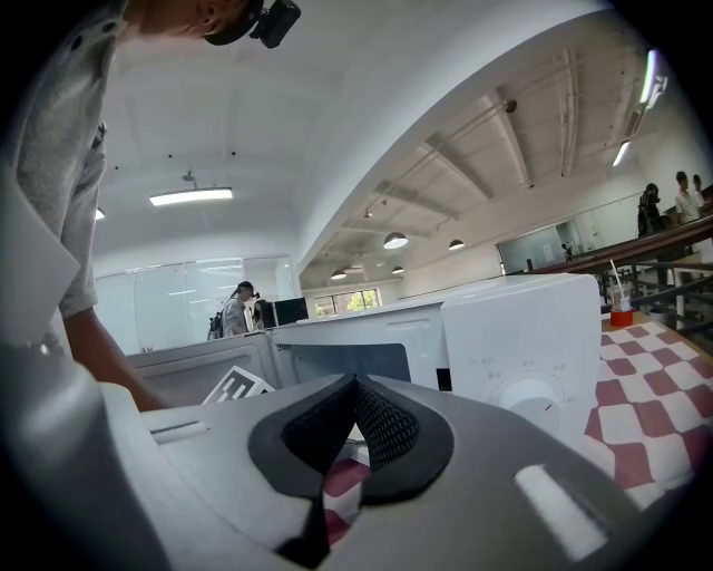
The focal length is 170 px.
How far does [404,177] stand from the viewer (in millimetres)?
3251

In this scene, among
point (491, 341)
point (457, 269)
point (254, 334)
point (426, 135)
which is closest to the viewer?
point (491, 341)

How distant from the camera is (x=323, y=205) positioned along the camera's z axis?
2.239 meters

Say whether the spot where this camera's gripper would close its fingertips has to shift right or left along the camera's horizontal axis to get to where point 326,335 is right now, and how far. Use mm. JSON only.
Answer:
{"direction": "left", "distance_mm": 32}

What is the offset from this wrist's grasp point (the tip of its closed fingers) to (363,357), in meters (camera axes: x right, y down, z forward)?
(0.027, 0.160, 0.385)

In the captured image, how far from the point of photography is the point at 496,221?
151.24 inches

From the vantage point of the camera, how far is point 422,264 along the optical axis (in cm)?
552.2

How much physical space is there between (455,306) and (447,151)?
4114 millimetres

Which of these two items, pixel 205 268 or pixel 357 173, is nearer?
pixel 357 173

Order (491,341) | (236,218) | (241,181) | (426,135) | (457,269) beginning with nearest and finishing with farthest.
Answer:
1. (491,341)
2. (426,135)
3. (241,181)
4. (236,218)
5. (457,269)

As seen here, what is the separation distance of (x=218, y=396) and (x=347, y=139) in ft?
7.666

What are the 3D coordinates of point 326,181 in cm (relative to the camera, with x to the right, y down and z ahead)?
(-41.2, -145.1, 206.3)

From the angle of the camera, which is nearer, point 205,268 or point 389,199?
point 205,268

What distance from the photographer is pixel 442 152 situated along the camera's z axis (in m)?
2.633

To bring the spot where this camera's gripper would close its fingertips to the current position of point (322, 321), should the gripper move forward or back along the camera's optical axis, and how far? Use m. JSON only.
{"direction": "forward", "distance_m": 0.108}

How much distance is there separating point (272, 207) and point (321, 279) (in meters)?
2.419

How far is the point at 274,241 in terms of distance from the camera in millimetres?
3204

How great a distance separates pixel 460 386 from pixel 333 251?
5287 mm

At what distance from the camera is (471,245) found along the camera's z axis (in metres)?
4.493

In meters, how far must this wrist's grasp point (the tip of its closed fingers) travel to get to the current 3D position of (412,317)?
0.073

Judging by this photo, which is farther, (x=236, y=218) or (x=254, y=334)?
(x=236, y=218)

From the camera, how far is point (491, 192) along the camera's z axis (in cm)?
373.0

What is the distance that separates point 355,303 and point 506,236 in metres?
4.862

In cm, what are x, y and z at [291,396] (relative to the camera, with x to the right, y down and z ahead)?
(-3.4, 5.6, 7.5)

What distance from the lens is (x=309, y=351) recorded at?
1.306 ft

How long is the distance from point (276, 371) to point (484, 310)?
14.46 inches

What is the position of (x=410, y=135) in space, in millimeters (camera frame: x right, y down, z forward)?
(416, -1183, 1017)
